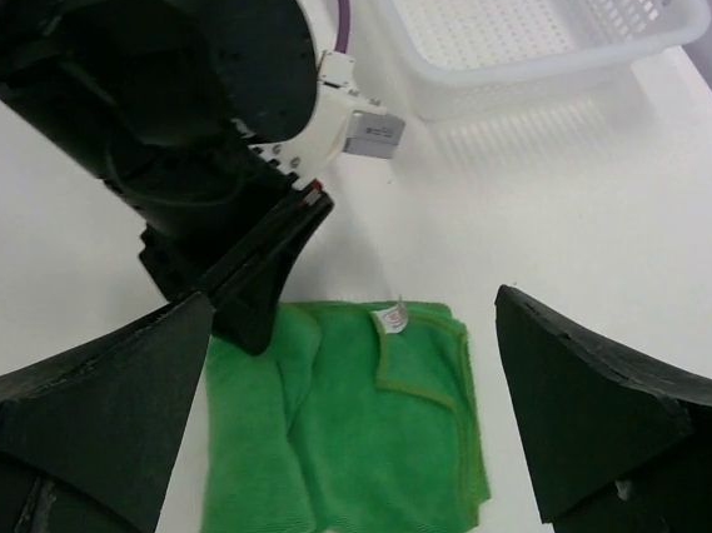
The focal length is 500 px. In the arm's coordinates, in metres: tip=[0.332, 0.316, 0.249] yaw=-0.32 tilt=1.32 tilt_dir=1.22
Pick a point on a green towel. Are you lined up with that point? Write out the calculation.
Green towel: at (367, 434)
Going straight down, the gripper lands at: (325, 397)
Offset right in the image ≈ 0.029 m
Offset up in the image ≈ -0.023 m
Image right, in the arm's axes = (cos(yaw), sin(yaw)) = (cos(-0.32), sin(-0.32)) = (0.949, -0.315)
Image up, in the arm's axes = (-sin(yaw), cos(yaw)) = (0.315, 0.949)
Move = offset right × image right + offset up × image up = 0.029 × (0.949, -0.315) + (-0.023) × (0.315, 0.949) = (0.020, -0.031) m
New position = tip + move = (0.332, 0.316) + (0.020, -0.031) = (0.352, 0.285) m
Length of the move = √(0.020² + (-0.031)²) = 0.037 m
Lined up (within 0.02 m)? 0.037 ≥ 0.02, so no
